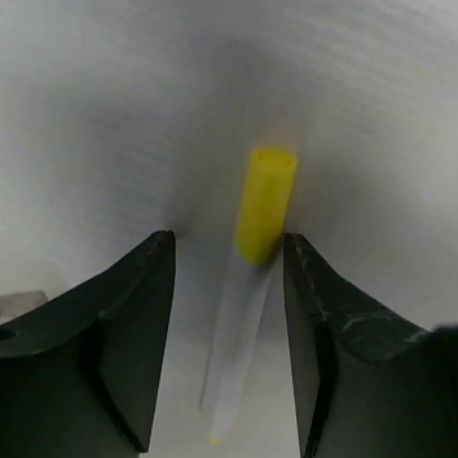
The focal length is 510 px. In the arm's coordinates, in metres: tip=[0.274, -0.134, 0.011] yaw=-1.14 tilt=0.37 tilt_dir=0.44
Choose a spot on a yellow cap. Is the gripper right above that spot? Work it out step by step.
Yellow cap: pixel (273, 166)
Going straight down, the gripper lands at: (227, 241)
Offset right in the picture ≈ 0.013 m
Offset up in the picture ≈ 0.028 m
Picture right, in the arm's axes = (cos(yaw), sin(yaw)) = (cos(-1.14), sin(-1.14)) = (0.418, -0.909)
Picture up, in the arm's axes = (-sin(yaw), cos(yaw)) = (0.909, 0.418)
Move = offset right * picture right + offset up * picture up = 0.013 * (0.418, -0.909) + 0.028 * (0.909, 0.418) = (0.031, 0.000) m
New position = tip + move = (0.274, -0.134) + (0.031, 0.000) = (0.305, -0.134) m
Length of the move = sqrt(0.031^2 + 0.000^2) = 0.031 m
Lined up (within 0.02 m)? 0.031 >= 0.02, so no
